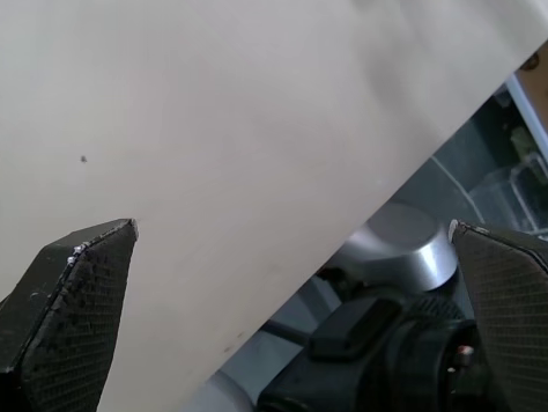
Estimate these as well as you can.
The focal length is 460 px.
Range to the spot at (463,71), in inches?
10.5 in
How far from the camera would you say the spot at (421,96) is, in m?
0.236 m
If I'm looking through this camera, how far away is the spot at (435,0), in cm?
26.8 cm
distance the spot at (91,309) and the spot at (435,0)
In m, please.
0.267 m
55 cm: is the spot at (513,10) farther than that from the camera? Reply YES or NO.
NO
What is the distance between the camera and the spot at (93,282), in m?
0.076 m
